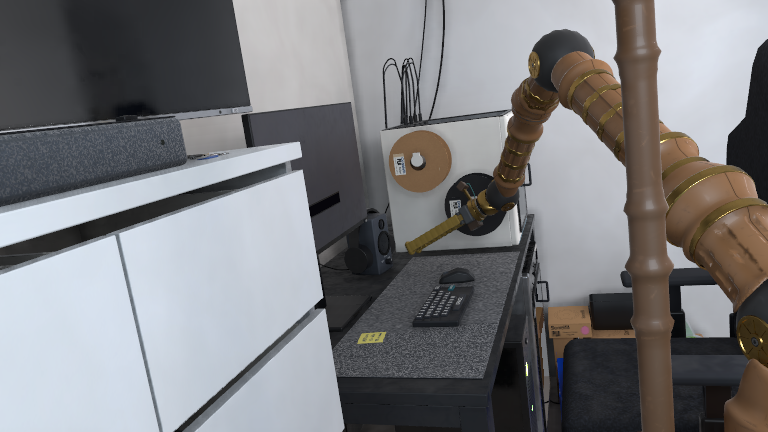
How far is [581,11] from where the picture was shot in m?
2.283

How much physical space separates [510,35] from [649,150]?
1870mm

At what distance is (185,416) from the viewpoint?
0.605 meters

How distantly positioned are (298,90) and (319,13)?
41.7 centimetres

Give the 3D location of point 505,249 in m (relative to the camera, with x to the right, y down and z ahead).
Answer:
(0.406, 0.112, 2.006)

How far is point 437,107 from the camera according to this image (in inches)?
99.28

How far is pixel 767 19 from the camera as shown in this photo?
2116mm

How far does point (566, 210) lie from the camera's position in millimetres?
2460

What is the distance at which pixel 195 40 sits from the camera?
1.042 metres

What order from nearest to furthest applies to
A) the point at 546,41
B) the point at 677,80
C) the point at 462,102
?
the point at 546,41 → the point at 677,80 → the point at 462,102

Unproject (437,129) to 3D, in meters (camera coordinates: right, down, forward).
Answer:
(0.177, -0.287, 1.989)

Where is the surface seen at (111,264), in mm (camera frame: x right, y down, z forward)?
(-239, 42, 525)

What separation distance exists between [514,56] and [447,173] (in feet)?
2.287

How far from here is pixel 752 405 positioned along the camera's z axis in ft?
2.358

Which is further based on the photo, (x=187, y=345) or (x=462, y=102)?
(x=462, y=102)

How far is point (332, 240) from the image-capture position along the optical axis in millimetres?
1569

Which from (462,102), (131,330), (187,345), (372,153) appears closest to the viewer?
(131,330)

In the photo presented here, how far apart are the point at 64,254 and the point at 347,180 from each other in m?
1.238

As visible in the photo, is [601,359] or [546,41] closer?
[546,41]

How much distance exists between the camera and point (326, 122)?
1.586 metres

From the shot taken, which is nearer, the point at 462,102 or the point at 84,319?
the point at 84,319

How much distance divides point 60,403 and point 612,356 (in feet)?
4.568

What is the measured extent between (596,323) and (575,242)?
33.5 centimetres
